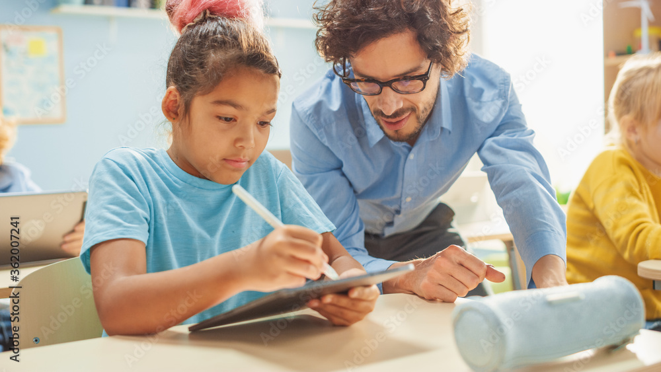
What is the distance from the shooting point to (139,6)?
345 cm

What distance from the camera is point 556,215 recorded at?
1120 millimetres

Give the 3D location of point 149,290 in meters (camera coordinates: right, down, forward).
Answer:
(-0.24, 0.14, 0.72)

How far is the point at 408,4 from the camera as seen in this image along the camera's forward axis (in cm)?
127

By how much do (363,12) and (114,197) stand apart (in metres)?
0.74

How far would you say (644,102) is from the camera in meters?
1.81

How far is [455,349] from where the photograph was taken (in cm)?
63

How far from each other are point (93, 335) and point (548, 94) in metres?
2.89

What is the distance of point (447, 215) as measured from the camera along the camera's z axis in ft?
5.57

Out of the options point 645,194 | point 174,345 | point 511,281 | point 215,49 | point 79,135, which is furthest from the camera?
point 79,135

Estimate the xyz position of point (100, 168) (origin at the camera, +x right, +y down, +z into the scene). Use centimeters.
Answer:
(-37, -3, 88)

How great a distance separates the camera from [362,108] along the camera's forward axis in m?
1.45

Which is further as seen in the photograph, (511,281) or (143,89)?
(143,89)

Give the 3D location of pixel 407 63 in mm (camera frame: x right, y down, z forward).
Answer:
(172, -274, 1211)

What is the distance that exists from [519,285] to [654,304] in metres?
0.84

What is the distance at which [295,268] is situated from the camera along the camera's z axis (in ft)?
2.06

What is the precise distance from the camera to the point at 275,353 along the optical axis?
2.10 ft

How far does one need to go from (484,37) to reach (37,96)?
2.94 metres

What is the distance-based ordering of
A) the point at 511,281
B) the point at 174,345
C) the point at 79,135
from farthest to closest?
the point at 79,135, the point at 511,281, the point at 174,345

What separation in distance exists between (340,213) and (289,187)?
0.30 metres

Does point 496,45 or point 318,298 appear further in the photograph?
point 496,45

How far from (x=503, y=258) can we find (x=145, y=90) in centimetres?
253

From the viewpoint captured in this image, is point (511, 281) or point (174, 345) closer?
point (174, 345)
